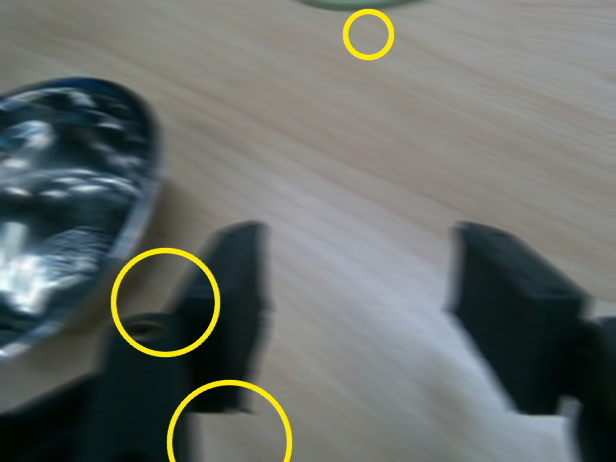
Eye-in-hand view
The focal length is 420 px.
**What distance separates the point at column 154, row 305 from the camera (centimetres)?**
18.2 cm

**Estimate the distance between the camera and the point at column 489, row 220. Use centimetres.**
16.5 cm

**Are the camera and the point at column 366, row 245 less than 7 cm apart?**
no

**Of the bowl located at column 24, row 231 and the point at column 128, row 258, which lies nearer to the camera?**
the point at column 128, row 258

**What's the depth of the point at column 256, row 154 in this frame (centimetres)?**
21.1 cm

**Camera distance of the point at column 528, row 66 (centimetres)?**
19.9 cm

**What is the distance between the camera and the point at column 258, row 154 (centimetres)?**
21.1 cm

